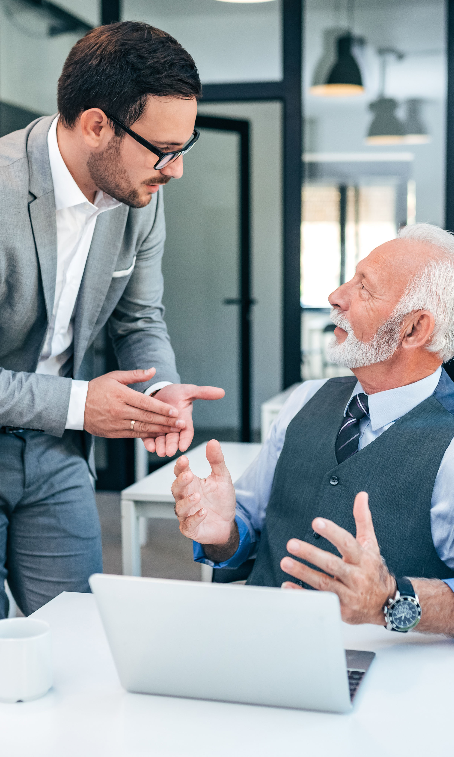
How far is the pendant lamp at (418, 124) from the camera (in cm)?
423.0
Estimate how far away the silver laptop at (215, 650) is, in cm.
85.8
